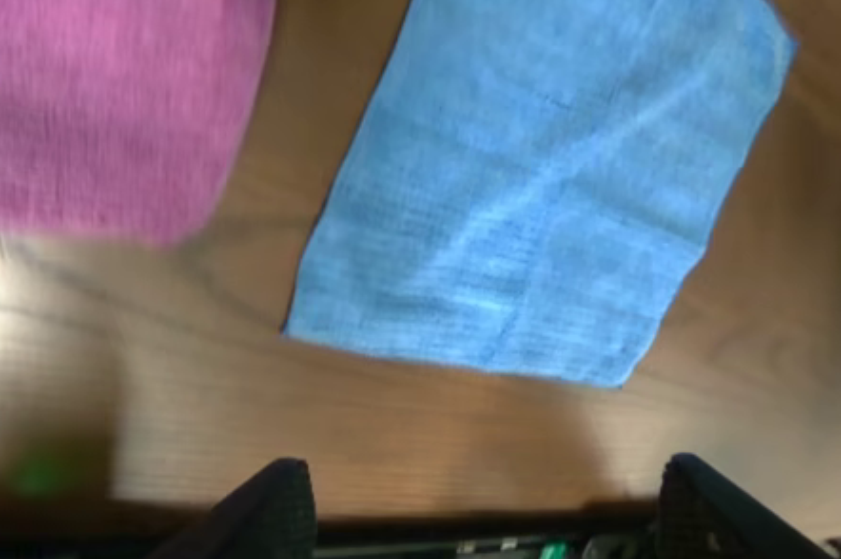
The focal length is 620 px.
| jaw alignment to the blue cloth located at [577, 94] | Right: 6.4 cm, up: 0.1 cm |
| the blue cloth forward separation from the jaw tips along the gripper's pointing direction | 31.9 cm |
